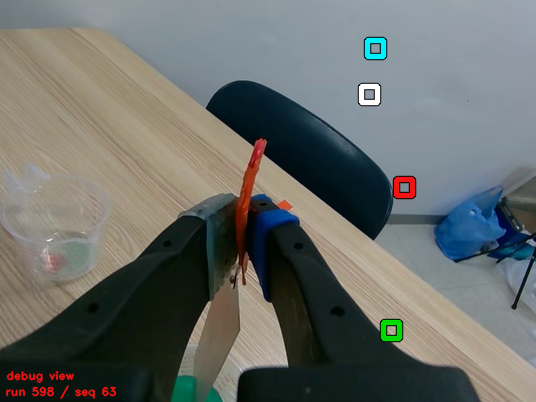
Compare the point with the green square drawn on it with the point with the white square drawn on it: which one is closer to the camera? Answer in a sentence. Checking the point with the green square drawn on it against the point with the white square drawn on it, the one with less depth is the point with the green square drawn on it.
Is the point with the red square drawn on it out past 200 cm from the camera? nope
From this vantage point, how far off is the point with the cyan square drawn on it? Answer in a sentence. From the lens, the point with the cyan square drawn on it is about 97.0 cm away.
